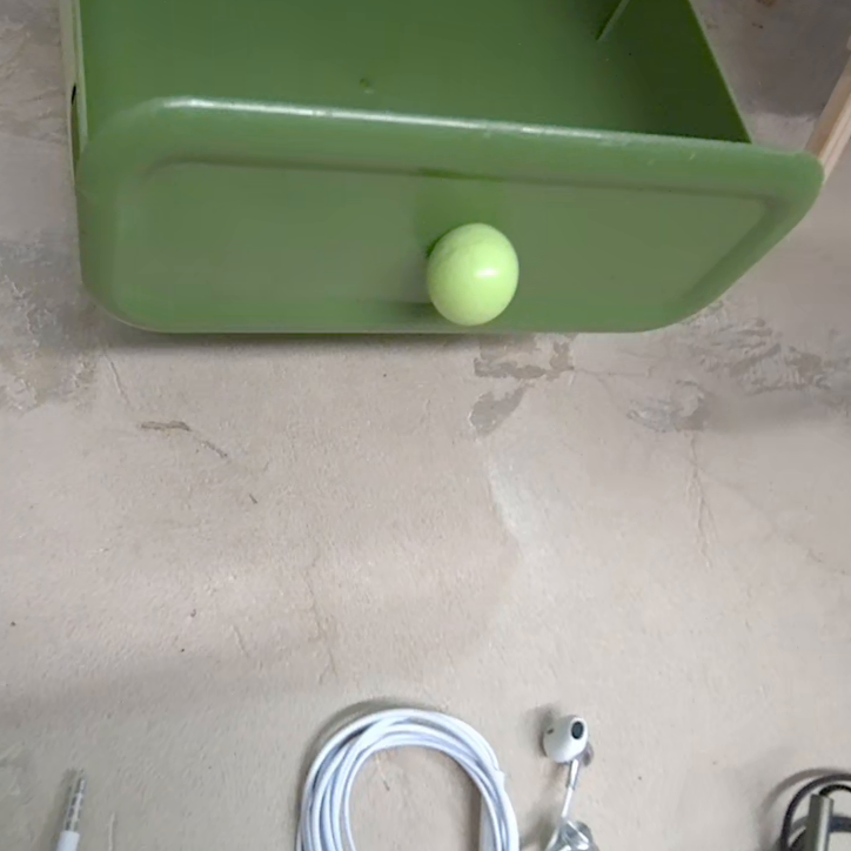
Width-wise, the round green knob comes in at 2cm.
Looking through the camera, the round green knob is about 20cm away.
